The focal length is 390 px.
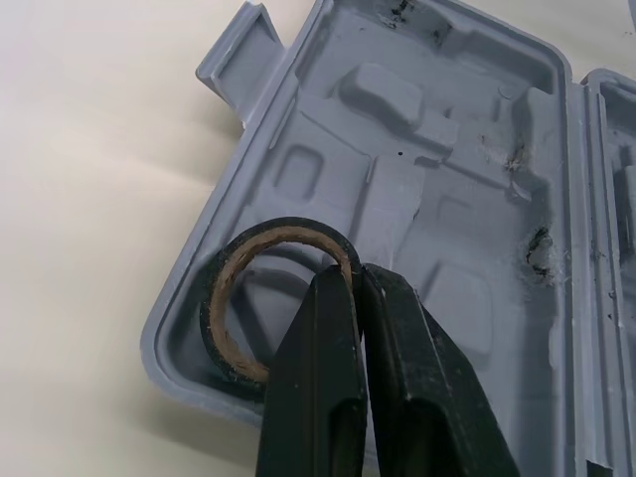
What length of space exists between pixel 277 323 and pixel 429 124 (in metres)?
0.098

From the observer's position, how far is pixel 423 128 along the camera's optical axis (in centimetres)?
15.0

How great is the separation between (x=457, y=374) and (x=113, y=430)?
0.085 m

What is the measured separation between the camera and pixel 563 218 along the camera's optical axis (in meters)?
0.148

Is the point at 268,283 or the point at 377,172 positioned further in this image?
the point at 377,172

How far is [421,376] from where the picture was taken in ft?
0.195

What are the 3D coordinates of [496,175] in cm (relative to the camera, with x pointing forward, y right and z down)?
(15.6, 7.1, -2.6)

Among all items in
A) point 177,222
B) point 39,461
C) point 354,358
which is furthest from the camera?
point 177,222

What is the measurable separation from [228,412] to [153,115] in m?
0.106

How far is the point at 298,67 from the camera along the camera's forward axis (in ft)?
0.476

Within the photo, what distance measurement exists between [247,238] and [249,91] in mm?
57

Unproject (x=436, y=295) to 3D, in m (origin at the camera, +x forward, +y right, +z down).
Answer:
(0.127, 0.038, 0.018)

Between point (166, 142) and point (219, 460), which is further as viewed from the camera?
point (166, 142)

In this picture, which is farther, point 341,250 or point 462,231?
point 462,231

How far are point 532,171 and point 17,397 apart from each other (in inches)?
7.24

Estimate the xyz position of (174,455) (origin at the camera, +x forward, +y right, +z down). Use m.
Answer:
(0.097, -0.036, 0.054)

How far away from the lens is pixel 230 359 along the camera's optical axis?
88 mm

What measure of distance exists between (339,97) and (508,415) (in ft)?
0.404

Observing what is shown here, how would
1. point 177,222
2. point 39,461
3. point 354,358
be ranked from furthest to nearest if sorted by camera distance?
point 177,222 > point 39,461 > point 354,358

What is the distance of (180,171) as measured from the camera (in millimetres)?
132

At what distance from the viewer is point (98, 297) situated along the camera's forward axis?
109mm

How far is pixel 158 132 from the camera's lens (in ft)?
0.448

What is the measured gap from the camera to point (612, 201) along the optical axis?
0.513ft
